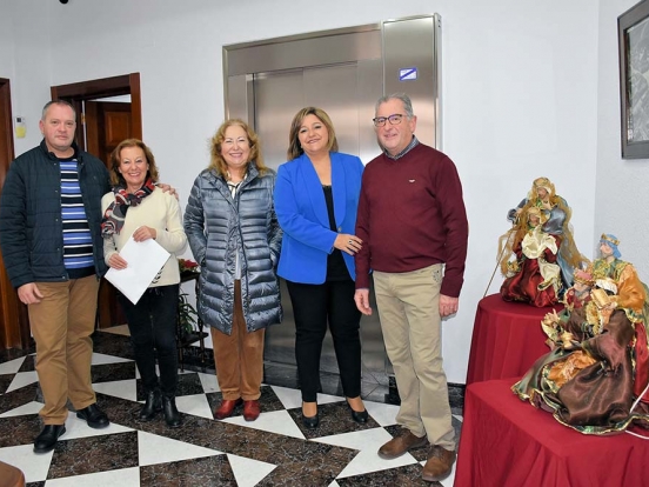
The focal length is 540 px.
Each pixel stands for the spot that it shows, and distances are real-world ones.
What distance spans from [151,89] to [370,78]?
1.67 m

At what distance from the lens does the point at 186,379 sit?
133 inches

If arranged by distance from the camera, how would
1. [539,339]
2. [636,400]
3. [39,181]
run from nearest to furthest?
[636,400]
[539,339]
[39,181]

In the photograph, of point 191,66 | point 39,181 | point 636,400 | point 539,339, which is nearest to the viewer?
point 636,400

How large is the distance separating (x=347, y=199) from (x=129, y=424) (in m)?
1.61

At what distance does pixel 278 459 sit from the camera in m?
2.37

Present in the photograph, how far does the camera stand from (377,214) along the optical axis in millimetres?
2237

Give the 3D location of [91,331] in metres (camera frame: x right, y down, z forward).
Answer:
(-1.17, 0.44, 2.69)

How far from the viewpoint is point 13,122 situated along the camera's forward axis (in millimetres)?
4052

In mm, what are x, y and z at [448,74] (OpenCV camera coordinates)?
(651, -885, 2825)

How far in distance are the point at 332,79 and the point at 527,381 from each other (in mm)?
2163

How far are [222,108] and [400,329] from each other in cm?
200

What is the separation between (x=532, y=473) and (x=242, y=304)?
1.64 metres

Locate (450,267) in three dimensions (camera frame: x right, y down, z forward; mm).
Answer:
(505, 96, 2151)

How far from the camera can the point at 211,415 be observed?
2.83m

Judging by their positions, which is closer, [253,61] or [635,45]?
[635,45]

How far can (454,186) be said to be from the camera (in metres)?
2.14

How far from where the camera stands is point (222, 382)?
9.36 ft

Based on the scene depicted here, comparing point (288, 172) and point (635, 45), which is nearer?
point (635, 45)

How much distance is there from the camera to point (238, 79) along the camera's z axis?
3390 mm

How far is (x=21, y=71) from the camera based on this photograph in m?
4.07

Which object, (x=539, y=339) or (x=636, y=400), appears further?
(x=539, y=339)

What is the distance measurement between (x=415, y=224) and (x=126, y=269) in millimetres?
1349
